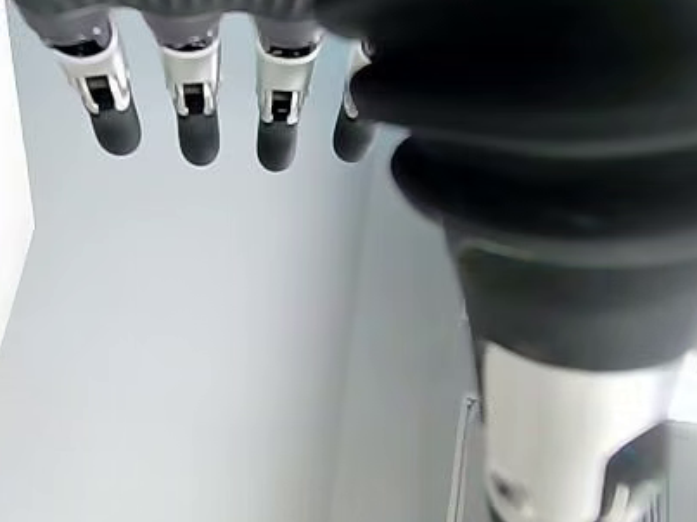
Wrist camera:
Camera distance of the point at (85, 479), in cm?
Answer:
~151.6 cm.
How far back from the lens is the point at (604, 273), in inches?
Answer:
~2.3 in.
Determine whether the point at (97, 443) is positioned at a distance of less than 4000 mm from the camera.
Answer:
Yes.
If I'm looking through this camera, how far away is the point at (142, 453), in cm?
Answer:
~160.8 cm.
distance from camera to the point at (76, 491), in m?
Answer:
~1.501 m.
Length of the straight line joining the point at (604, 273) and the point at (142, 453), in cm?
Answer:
~178.8 cm.
